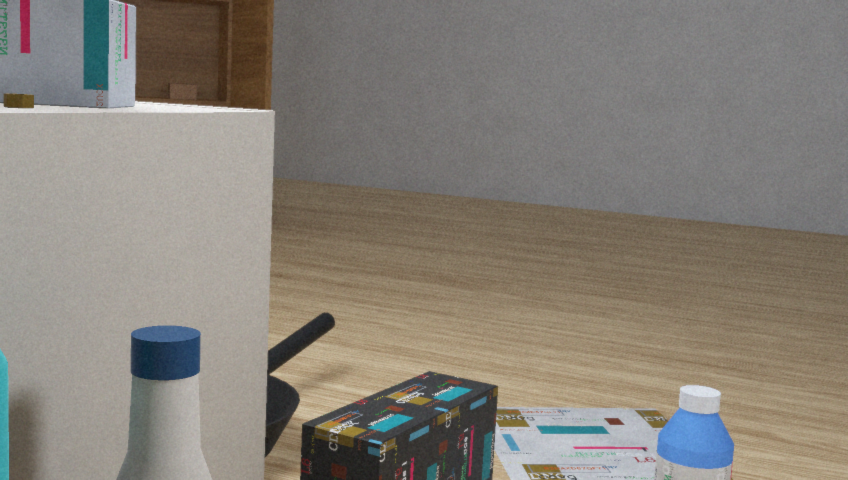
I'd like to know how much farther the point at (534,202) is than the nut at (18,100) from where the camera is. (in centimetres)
268.8 cm
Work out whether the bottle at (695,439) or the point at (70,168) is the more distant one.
the bottle at (695,439)
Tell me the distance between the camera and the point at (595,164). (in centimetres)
310.1 cm
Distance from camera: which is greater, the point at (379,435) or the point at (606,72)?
the point at (606,72)
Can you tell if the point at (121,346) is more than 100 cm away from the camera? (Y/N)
N
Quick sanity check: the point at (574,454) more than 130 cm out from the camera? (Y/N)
N
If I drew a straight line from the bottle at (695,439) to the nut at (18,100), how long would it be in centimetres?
52.5 cm
